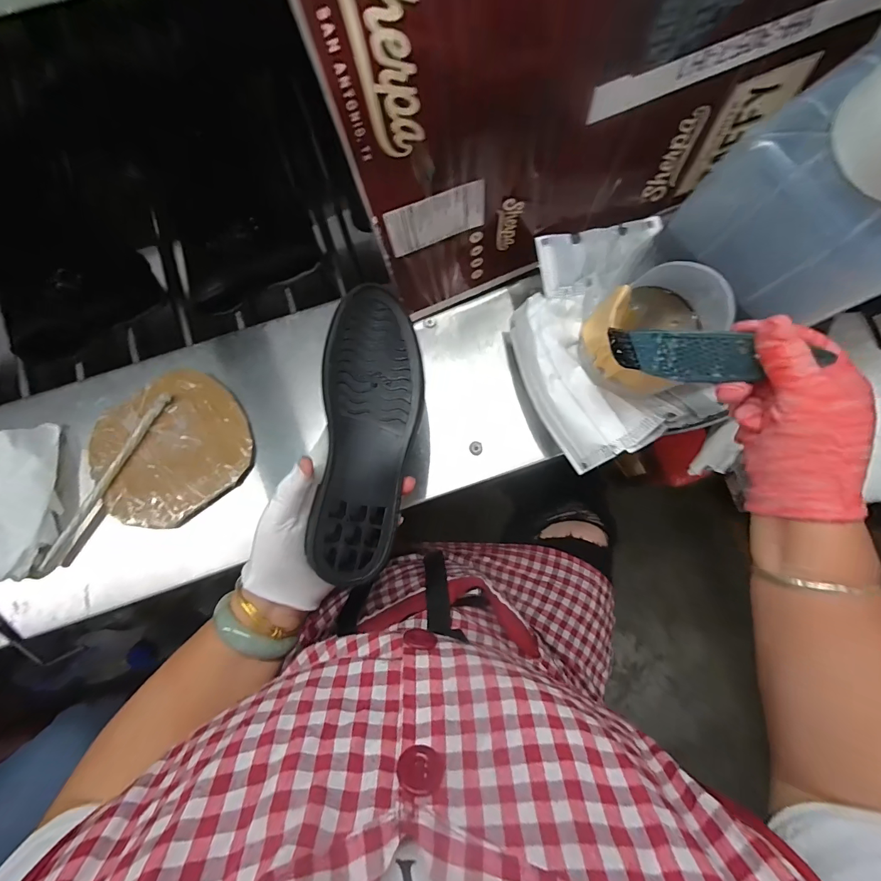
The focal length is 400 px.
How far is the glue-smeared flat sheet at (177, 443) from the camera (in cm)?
40.6
